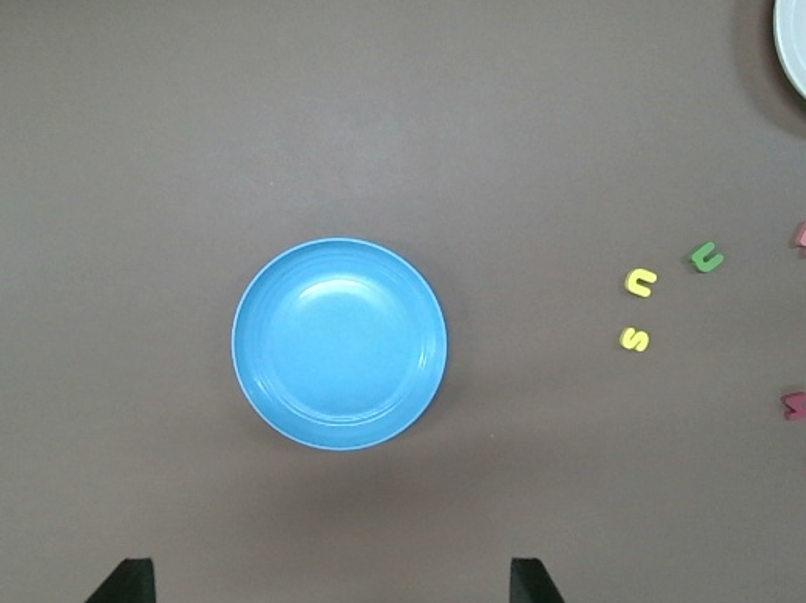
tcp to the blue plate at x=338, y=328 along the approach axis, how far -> approx. 41.2 centimetres
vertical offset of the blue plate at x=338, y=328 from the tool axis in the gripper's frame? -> up: 4.1 centimetres
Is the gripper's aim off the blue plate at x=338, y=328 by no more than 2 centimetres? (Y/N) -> N
